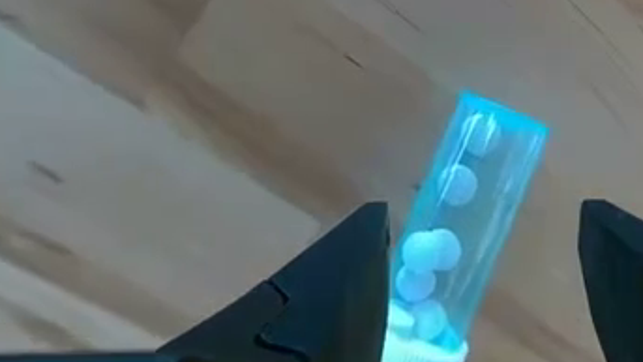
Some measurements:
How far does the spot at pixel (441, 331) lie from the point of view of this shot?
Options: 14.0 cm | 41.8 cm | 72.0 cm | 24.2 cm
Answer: 14.0 cm
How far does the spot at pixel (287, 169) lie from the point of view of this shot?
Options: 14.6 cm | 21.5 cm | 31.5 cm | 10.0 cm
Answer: 14.6 cm
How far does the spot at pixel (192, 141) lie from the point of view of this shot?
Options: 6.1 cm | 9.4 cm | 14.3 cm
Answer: 14.3 cm
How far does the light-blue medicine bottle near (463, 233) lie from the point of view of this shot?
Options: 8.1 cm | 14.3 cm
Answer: 14.3 cm
